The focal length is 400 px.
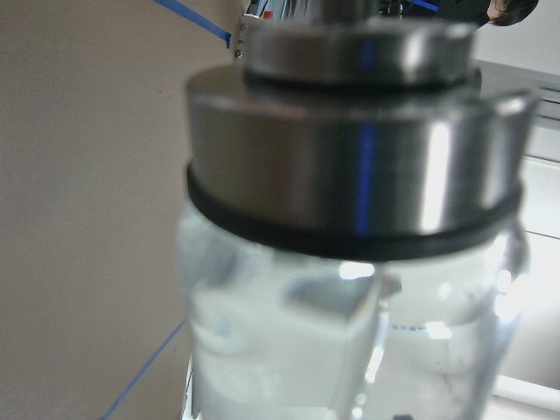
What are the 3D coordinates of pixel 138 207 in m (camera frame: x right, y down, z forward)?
(-0.132, -0.001, 0.376)

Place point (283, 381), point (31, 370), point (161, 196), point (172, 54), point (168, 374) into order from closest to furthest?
point (283, 381), point (31, 370), point (172, 54), point (161, 196), point (168, 374)

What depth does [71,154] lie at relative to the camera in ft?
0.869

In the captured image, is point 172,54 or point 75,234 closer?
point 75,234

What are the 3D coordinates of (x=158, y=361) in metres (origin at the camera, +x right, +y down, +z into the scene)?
(-0.161, 0.202, 0.534)

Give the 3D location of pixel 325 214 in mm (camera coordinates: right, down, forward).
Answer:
(27, 4, 239)

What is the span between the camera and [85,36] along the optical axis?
0.252 meters

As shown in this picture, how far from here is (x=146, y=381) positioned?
506 mm

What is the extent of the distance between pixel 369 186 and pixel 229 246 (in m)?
0.095

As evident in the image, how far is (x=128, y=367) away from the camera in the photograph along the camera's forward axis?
436mm

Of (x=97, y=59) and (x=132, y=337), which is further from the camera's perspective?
(x=132, y=337)

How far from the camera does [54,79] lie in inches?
9.24

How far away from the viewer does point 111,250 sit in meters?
0.345

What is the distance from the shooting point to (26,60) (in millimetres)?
212

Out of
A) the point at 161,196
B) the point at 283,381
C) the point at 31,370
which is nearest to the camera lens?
the point at 283,381

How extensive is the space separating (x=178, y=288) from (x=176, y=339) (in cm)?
9.5

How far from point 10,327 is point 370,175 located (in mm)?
238

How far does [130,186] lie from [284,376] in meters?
0.209

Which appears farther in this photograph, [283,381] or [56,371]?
[56,371]

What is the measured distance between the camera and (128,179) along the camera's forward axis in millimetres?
345

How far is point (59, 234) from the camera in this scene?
0.272 m

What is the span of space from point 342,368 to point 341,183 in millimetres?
114

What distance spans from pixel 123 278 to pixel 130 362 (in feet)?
0.398
